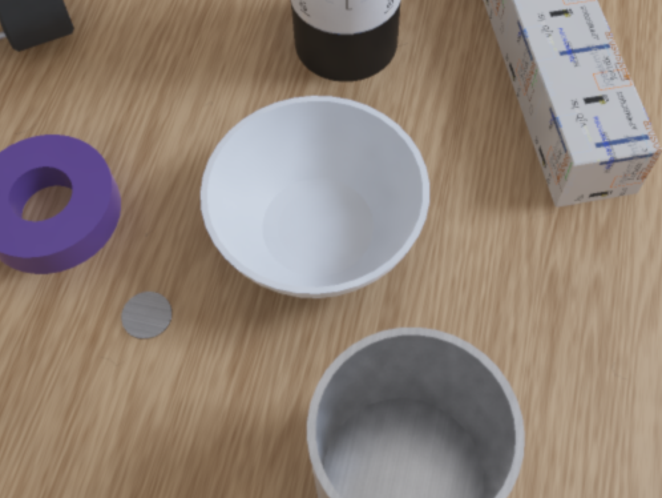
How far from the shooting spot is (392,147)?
416mm

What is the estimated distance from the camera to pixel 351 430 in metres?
0.380

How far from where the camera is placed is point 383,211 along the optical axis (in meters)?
0.425

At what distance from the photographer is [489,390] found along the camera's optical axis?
31.9 cm

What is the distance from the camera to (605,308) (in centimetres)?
40.8

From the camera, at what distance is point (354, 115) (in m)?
0.419

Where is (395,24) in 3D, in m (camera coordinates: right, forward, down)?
(0.035, 0.455, -0.122)

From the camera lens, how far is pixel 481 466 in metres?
0.371

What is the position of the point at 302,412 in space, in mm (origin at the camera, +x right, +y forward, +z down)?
(-13, 388, 75)

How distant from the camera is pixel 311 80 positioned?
0.474m

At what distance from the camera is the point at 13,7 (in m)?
0.471
